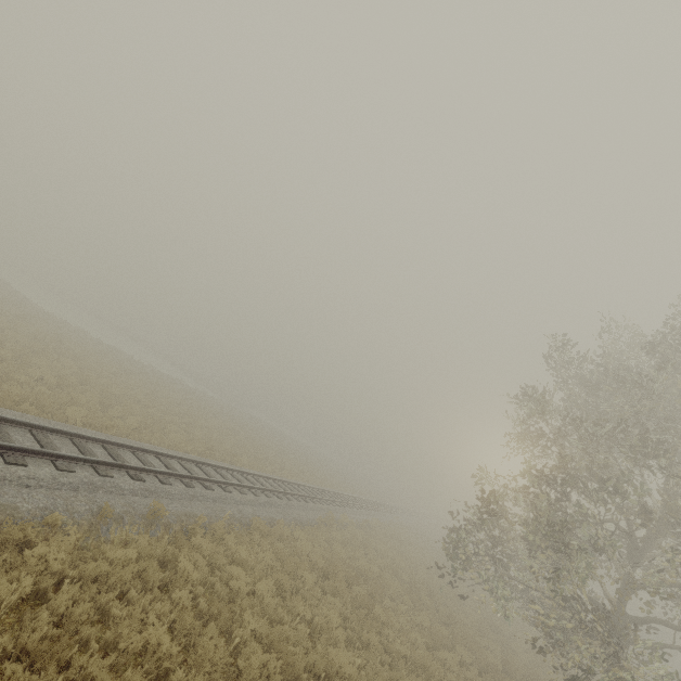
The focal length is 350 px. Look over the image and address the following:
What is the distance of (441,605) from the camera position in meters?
17.1

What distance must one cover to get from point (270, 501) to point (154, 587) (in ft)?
30.3

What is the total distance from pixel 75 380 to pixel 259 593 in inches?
544

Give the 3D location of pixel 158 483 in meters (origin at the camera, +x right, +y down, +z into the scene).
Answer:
(-5.70, 4.49, 10.83)

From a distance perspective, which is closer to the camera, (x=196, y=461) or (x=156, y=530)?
(x=156, y=530)

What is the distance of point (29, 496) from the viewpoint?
7073mm

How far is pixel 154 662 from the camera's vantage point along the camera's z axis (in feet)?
18.2

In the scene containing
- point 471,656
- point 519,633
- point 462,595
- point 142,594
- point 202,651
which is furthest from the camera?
point 519,633

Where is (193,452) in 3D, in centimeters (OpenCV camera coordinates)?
(-730, 560, 1716)

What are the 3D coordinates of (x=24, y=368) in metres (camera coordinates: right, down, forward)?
(-13.27, 1.19, 14.50)

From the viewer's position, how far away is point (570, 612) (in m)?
12.5

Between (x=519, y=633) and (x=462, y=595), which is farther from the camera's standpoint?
(x=519, y=633)

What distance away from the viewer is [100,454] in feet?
33.9

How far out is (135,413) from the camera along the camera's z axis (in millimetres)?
18143

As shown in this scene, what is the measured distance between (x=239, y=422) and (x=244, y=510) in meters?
27.3

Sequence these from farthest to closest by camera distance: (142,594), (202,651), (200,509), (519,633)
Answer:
(519,633) → (200,509) → (142,594) → (202,651)

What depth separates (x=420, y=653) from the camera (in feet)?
35.1

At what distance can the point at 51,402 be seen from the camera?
13111 millimetres

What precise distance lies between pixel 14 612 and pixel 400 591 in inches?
575

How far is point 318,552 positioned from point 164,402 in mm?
16201

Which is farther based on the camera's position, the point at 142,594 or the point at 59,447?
the point at 59,447
